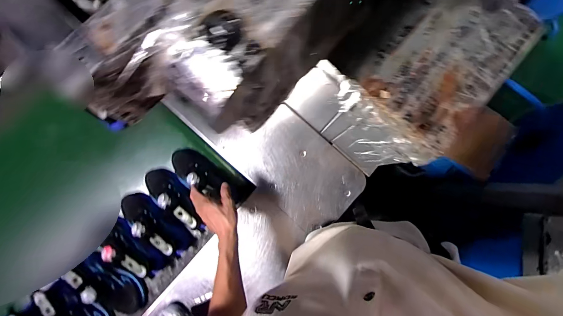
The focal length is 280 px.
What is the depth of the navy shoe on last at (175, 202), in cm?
77.0
